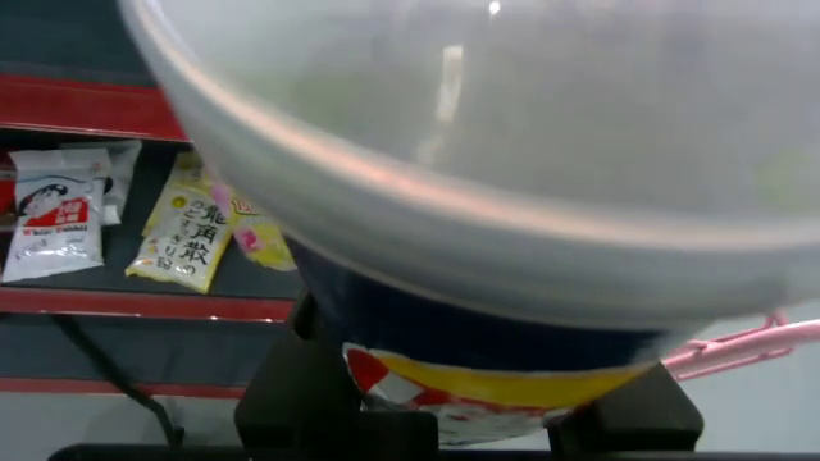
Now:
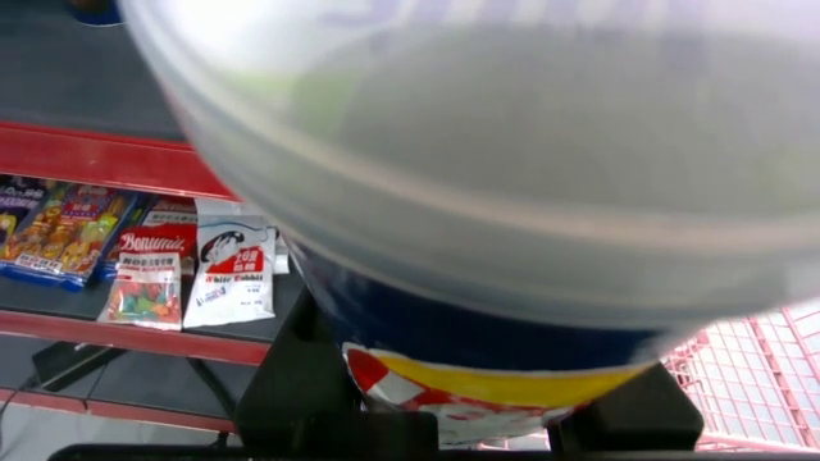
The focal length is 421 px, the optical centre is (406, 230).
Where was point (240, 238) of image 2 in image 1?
[63, 191]
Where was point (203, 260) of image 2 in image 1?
[21, 214]
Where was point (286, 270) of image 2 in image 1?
[117, 221]
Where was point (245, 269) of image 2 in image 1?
[68, 220]
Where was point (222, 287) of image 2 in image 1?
[42, 239]
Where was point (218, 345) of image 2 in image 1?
[44, 296]
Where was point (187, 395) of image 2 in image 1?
[57, 360]
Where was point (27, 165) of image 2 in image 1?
out of view
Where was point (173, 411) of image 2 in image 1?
[42, 378]
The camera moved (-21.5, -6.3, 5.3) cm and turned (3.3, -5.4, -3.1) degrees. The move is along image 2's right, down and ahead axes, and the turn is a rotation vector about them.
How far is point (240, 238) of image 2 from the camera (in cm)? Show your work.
In image 1: (63, 191)
Lens distortion: small
Corrected for the turn = (63, 191) rotated by (-3.3, 5.4, 3.1) degrees = (128, 201)
Parallax in x = 128 − 240 = -112 px
Pixels from centre = 128 − 406 = -278 px
Depth = (focal length × move right − pixels from centre × move ahead) ÷ parallax = (421 × (-21.5) − (-278) × 5.3) ÷ (-112) = (-9051.5 − (-1473.4)) ÷ (-112) = -7578.1 ÷ (-112) = 67.7 cm
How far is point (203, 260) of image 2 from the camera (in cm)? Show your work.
In image 1: (21, 214)
Lens distortion: small
Corrected for the turn = (21, 214) rotated by (-3.3, 5.4, 3.1) degrees = (89, 220)
Parallax in x = 89 − 203 = -114 px
Pixels from centre = 89 − 406 = -317 px
Depth = (focal length × move right − pixels from centre × move ahead) ÷ parallax = (421 × (-21.5) − (-317) × 5.3) ÷ (-114) = (-9051.5 − (-1680.1)) ÷ (-114) = -7371.4 ÷ (-114) = 64.7 cm
